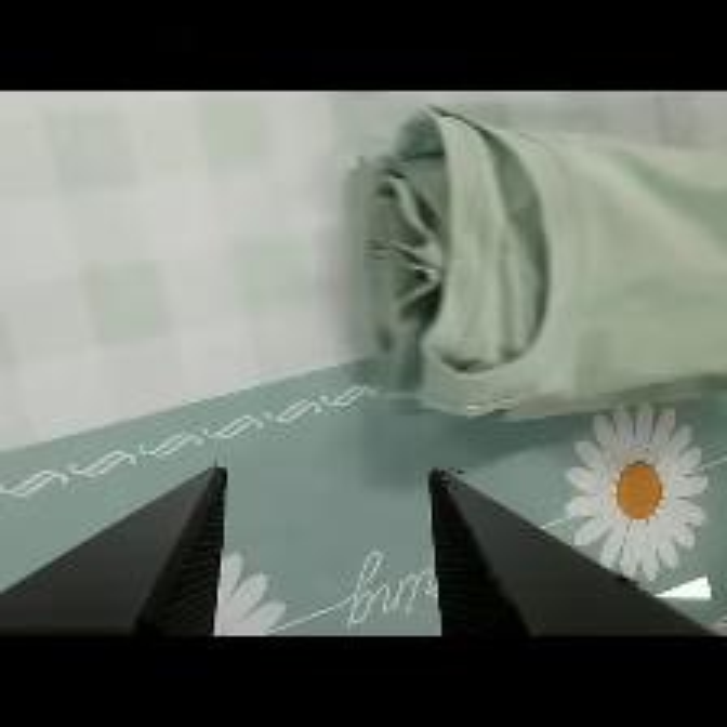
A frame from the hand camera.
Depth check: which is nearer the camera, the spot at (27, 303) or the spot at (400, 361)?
spot at (27, 303)
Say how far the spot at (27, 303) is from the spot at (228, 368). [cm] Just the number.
10.4
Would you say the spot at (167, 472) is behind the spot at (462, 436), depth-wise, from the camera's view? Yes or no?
No
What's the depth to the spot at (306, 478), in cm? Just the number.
43.0
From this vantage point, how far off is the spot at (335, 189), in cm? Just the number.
43.7
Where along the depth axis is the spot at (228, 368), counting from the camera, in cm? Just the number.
41.4
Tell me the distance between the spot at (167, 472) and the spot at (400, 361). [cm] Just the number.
14.2
